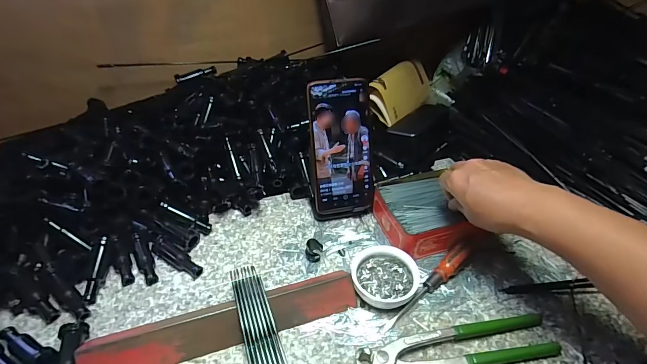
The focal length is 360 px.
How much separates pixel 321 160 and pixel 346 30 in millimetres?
237

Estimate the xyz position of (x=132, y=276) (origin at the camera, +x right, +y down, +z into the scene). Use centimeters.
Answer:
(-21.5, 10.6, 41.5)

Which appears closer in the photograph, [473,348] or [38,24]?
[473,348]

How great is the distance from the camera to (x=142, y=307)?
1.287ft

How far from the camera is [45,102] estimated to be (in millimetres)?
587

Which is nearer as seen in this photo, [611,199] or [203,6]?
[611,199]

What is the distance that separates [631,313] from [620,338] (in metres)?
0.14

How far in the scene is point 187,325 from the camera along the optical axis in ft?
1.16

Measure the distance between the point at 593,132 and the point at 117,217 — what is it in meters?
0.64

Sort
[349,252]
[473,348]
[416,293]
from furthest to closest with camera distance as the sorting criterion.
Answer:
[349,252], [416,293], [473,348]

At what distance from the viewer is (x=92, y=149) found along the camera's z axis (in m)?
0.51

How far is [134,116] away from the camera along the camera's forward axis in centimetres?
57.7

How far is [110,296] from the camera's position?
40.3 centimetres

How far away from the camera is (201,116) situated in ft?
1.85

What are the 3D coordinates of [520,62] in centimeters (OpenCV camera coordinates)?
(40.2, -24.2, 72.3)

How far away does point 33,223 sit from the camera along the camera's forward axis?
16.89 inches

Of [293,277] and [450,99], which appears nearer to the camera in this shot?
[293,277]

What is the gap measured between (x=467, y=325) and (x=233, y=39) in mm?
550

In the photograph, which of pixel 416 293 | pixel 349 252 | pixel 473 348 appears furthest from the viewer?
pixel 349 252

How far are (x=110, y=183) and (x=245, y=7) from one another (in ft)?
1.14

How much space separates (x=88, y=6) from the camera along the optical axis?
53.3cm

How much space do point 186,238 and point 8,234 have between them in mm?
192

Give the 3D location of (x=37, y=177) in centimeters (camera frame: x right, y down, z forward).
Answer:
(-36.3, -0.6, 47.1)
